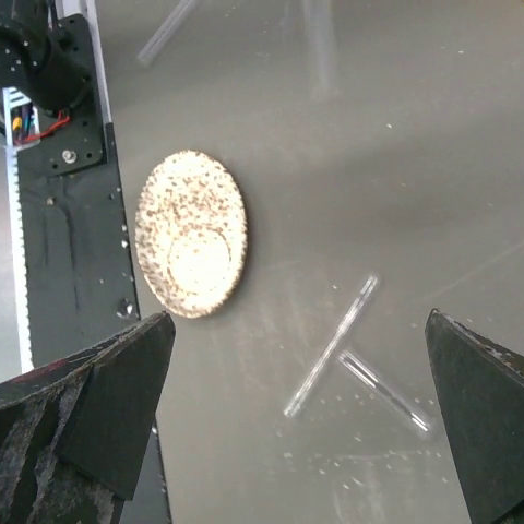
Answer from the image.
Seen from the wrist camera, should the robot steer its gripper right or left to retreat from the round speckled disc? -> Right.
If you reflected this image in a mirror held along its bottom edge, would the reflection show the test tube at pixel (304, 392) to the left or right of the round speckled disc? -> Right.
